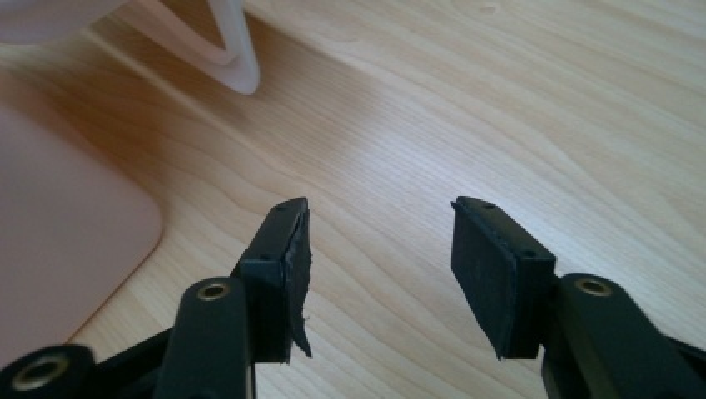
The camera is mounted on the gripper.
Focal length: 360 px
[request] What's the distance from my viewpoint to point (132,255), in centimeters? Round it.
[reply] about 18 centimeters
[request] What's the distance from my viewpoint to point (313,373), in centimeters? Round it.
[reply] about 16 centimeters
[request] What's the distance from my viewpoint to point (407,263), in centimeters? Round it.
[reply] about 17 centimeters
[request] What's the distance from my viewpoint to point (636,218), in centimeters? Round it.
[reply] about 17 centimeters
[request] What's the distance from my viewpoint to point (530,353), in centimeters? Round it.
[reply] about 8 centimeters
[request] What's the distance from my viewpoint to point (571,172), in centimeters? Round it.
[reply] about 18 centimeters
